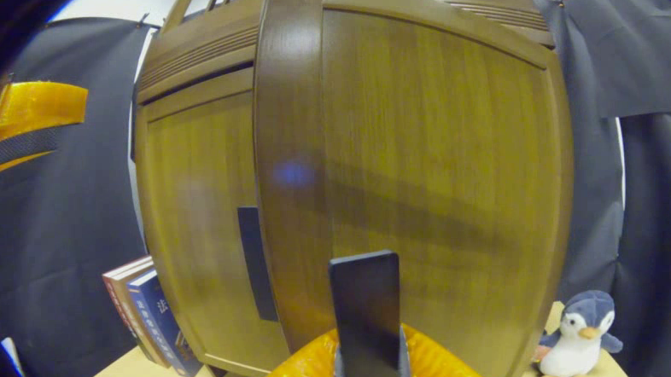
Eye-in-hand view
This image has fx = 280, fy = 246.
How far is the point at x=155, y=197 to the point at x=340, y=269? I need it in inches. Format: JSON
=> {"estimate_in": 12.9}
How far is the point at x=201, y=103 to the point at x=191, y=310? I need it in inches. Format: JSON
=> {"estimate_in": 13.3}
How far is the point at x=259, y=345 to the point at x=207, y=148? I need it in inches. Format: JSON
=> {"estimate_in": 12.2}
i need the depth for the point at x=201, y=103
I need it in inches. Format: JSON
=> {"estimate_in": 11.4}
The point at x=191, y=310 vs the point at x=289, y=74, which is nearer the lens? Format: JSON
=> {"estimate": "point at x=289, y=74"}
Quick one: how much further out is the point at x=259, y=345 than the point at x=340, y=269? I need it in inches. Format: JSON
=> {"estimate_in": 8.5}
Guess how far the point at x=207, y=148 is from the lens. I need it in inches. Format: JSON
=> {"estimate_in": 11.5}
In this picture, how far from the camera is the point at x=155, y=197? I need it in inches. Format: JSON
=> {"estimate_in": 12.6}
